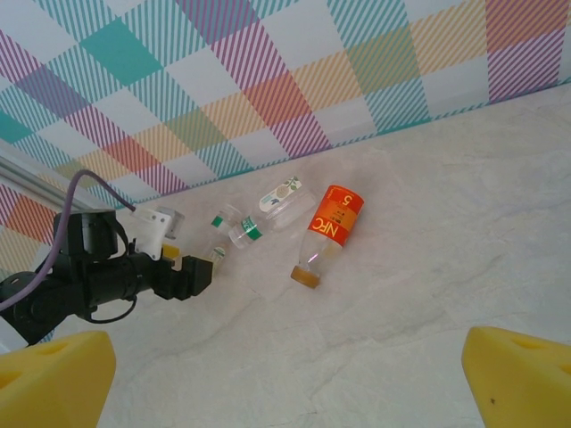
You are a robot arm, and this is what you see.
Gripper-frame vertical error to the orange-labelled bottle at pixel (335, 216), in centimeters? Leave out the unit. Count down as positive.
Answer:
14.7
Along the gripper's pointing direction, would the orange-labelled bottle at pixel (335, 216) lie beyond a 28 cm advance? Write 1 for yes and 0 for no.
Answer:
1
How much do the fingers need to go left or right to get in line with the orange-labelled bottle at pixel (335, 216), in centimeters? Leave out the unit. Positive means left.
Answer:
-7.3
